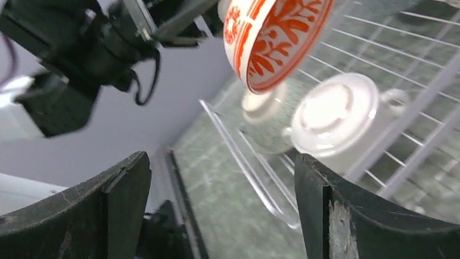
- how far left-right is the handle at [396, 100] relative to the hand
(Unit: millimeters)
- Looks like 159 millimeters to the right.
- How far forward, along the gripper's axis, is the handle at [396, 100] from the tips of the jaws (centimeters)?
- It's 14.1 centimeters.
